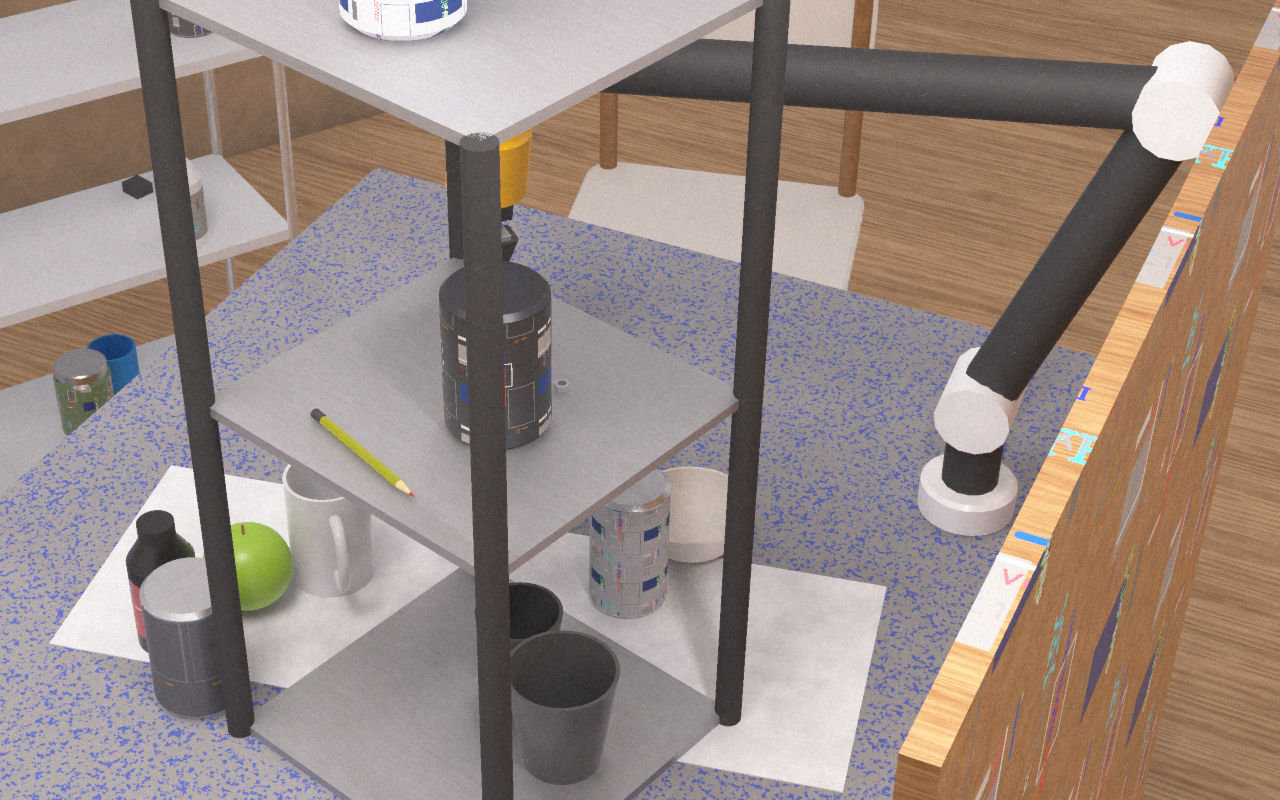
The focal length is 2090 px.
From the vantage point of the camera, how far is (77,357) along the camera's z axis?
2.934 meters

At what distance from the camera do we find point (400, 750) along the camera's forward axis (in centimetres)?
161.3

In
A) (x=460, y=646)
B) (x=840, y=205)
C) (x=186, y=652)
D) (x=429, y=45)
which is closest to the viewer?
(x=429, y=45)

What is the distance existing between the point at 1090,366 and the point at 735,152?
2.280 meters

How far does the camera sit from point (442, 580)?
1774 millimetres

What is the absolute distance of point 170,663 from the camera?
161.0 centimetres

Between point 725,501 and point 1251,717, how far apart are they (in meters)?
1.444

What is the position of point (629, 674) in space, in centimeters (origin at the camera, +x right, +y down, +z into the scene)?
(-0.8, 22.2, 168.6)

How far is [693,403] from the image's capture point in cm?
146.2

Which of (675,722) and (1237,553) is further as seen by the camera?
(1237,553)

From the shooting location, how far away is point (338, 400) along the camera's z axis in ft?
4.776

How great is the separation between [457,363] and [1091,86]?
0.554 m

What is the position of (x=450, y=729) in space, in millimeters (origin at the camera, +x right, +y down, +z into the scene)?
(-148, 258, 1632)

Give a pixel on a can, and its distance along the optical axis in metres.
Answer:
[182,638], 1.592 metres

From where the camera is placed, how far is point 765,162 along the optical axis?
4.431ft

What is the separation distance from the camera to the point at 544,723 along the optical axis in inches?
60.46

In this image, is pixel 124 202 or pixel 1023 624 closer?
pixel 1023 624

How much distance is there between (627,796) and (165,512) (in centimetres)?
43.3
